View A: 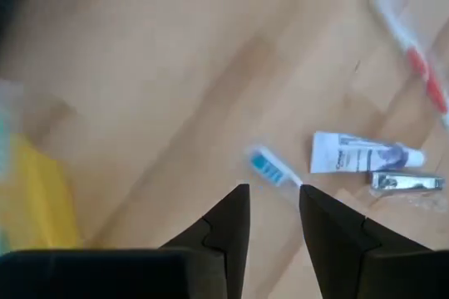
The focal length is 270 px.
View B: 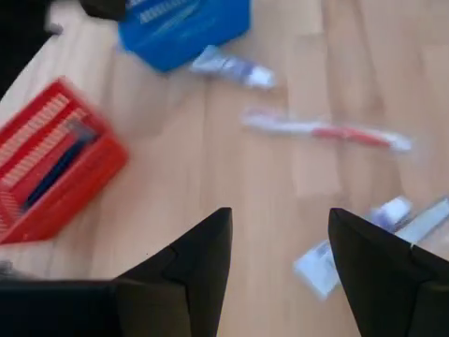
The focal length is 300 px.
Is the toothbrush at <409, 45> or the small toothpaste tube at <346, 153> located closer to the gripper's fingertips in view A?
the small toothpaste tube
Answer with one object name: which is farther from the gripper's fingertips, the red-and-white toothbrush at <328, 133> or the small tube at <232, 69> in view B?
the small tube
